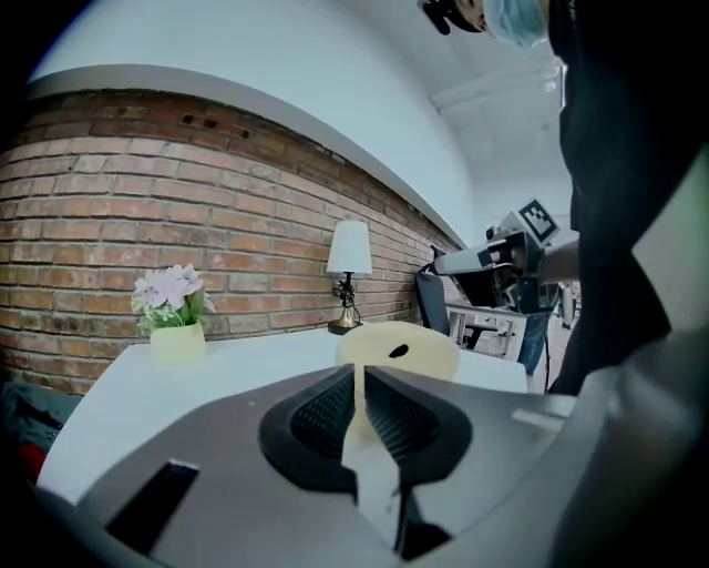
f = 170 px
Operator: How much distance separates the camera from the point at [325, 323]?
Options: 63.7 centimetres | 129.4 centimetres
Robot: 63.7 centimetres
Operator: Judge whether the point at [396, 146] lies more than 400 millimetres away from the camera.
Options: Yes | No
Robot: Yes
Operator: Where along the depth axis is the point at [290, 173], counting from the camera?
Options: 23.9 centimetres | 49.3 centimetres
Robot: 49.3 centimetres
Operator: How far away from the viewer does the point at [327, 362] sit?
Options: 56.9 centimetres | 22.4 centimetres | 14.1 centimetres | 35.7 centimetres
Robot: 35.7 centimetres
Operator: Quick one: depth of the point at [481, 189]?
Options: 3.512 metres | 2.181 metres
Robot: 2.181 metres
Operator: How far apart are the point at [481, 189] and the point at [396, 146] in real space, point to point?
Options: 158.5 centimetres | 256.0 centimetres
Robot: 256.0 centimetres
